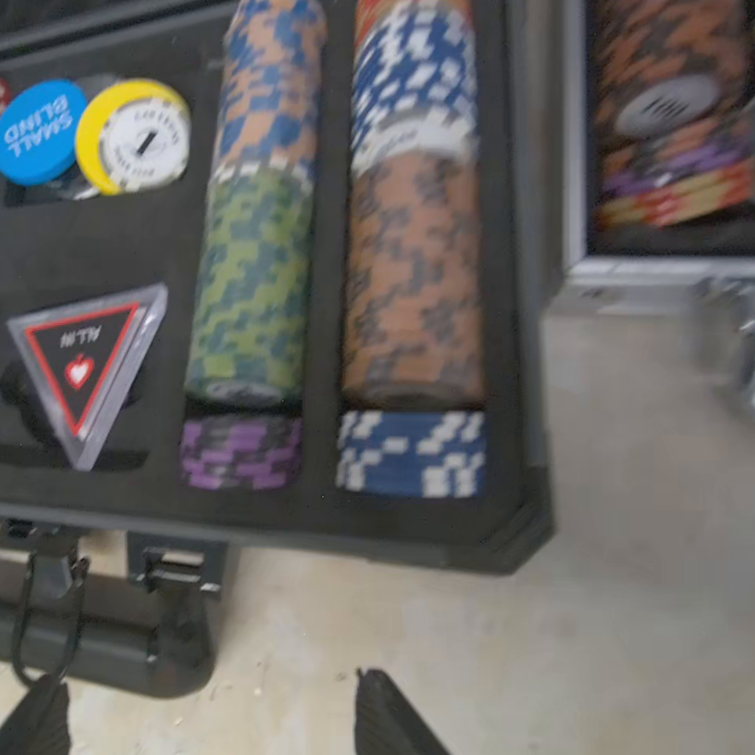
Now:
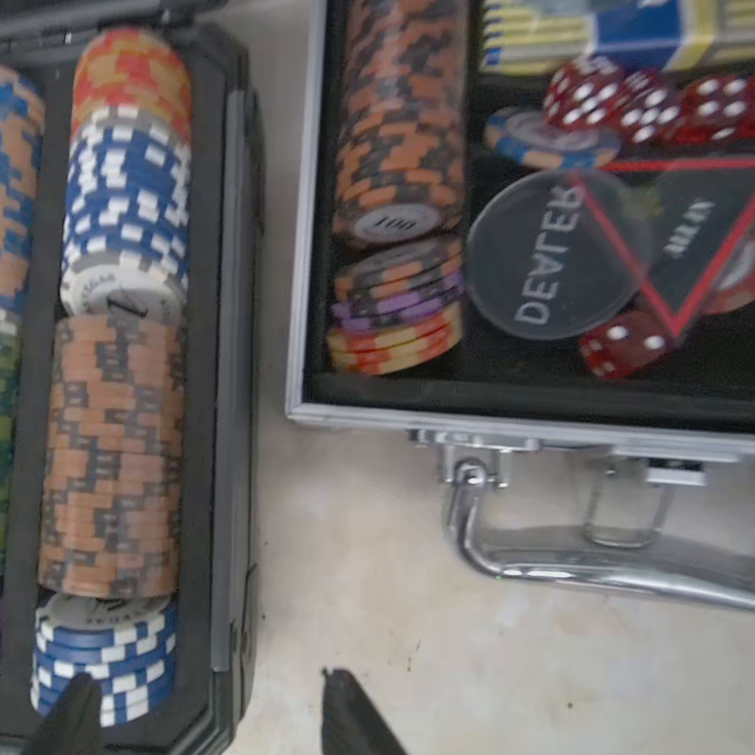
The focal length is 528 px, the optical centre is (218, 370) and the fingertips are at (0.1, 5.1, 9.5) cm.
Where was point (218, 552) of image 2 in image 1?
[527, 367]
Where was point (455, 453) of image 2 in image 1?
out of view
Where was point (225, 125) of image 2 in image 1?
[506, 18]
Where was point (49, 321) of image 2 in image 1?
[341, 183]
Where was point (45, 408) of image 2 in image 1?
[345, 246]
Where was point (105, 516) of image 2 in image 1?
[431, 315]
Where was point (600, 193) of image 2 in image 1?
out of view
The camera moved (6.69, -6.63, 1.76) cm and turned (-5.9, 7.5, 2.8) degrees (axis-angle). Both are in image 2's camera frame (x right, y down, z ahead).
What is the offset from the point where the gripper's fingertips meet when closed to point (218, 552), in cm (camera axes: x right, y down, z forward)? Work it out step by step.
In image 1: (527, 367)
Lens distortion: small
With the camera's turn undone = (527, 367) rotated by (5.9, -7.5, -2.8) degrees = (440, 302)
Shift in y = 302 - 552 = -250 px
Pixels from centre = 302 - 370 = -68 px
Depth = (focal length × move down - pixels from centre × move ahead) / shift = (528 × (-6.63) - (-68) × 1.76) / (-250) = (-3500.64 - (-119.68)) / (-250) = -3380.96 / (-250) = 13.5 cm
Right of the camera ≈ 0.0 cm
Down from the camera ≈ 4.3 cm
From the fingertips = (right, down, depth) - fingertips = (0.0, 4.3, 13.5) - (0.1, 5.1, 9.5) = (-0.1, -0.8, 4.0) cm
If I closed now, would that point be between the fingertips? no
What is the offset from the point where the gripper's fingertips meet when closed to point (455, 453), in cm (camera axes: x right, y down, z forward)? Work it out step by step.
In image 1: out of view, so can't triangulate
Depth by eye ≈ 15.9 cm
Right of the camera ≈ 7.1 cm
Down from the camera ≈ 2.3 cm
From the fingertips = (right, down, depth) - fingertips = (7.1, 2.3, 15.9) - (0.1, 5.1, 9.5) = (7.0, -2.8, 6.4) cm
If I closed now, would that point be between the fingertips? no
